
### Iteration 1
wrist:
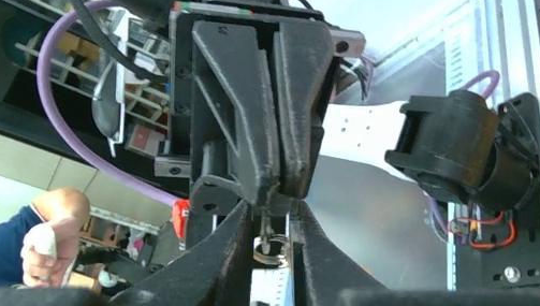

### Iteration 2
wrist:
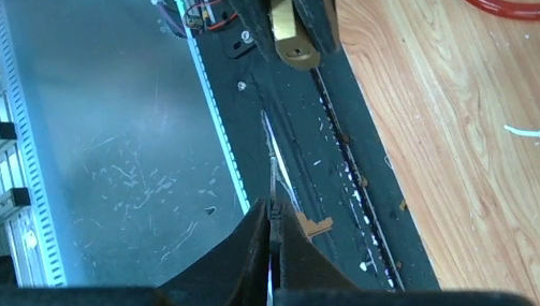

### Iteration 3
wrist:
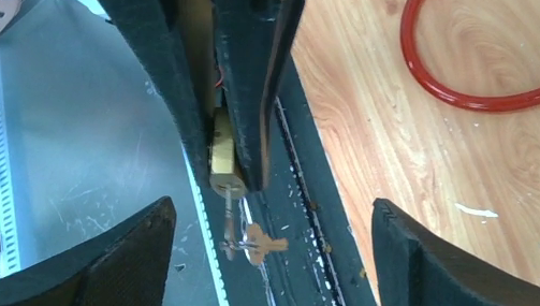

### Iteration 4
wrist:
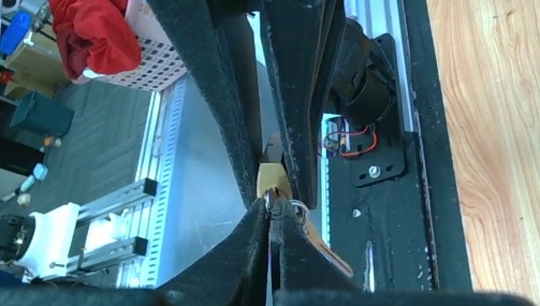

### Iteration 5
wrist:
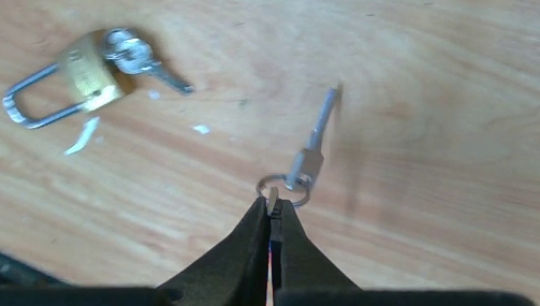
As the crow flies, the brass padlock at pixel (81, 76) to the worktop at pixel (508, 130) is 17.3 centimeters.
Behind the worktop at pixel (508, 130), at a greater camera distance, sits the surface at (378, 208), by 3.3 centimeters.
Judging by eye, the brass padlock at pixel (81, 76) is 20.4 centimeters from the camera.
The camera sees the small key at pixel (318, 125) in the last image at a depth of 18.0 centimeters.
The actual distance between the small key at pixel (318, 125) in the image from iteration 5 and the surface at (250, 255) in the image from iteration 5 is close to 9.3 centimeters.
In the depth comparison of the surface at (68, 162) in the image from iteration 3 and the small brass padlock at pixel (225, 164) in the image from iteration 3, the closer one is the small brass padlock at pixel (225, 164) in the image from iteration 3.
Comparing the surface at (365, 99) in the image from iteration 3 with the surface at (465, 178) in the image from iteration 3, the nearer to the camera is the surface at (465, 178) in the image from iteration 3.
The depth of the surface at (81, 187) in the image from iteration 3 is 64.1 centimeters.
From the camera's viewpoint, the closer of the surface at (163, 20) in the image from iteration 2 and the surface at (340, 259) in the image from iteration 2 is the surface at (340, 259) in the image from iteration 2.
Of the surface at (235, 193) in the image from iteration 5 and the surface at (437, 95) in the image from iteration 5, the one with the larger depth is the surface at (235, 193) in the image from iteration 5.
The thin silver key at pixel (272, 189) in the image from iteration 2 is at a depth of 46.0 centimeters.
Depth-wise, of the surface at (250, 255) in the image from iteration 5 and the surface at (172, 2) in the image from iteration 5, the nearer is the surface at (250, 255) in the image from iteration 5.
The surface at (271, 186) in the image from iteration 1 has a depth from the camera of 11.7 centimeters.
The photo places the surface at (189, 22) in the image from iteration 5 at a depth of 18.5 centimeters.
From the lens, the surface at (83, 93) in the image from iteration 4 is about 397.0 centimeters away.
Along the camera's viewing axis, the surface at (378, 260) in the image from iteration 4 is 48.2 centimeters out.
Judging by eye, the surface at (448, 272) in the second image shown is 37.3 centimeters from the camera.
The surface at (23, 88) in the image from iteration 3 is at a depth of 75.3 centimeters.
